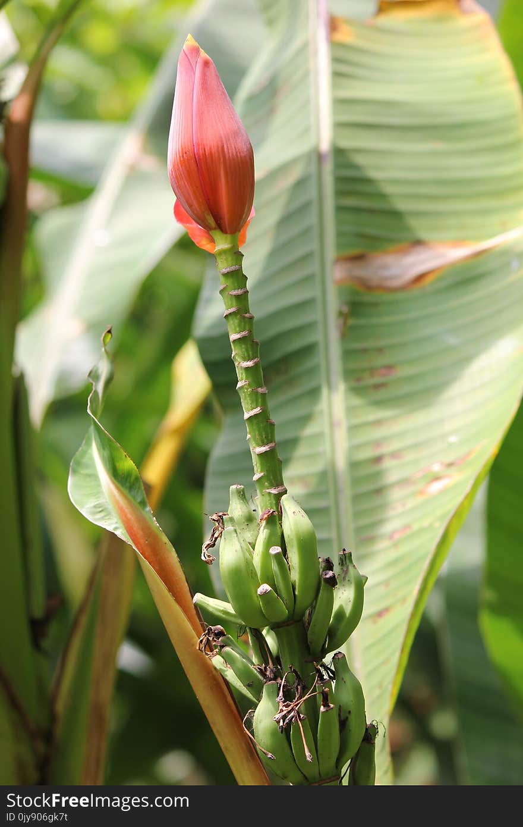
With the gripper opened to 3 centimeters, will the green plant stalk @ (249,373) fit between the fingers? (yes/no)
yes

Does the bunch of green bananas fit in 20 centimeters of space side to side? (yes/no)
yes

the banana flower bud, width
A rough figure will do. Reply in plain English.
Just about 5 centimeters.

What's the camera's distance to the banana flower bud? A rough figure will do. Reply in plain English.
Close to 66 centimeters.

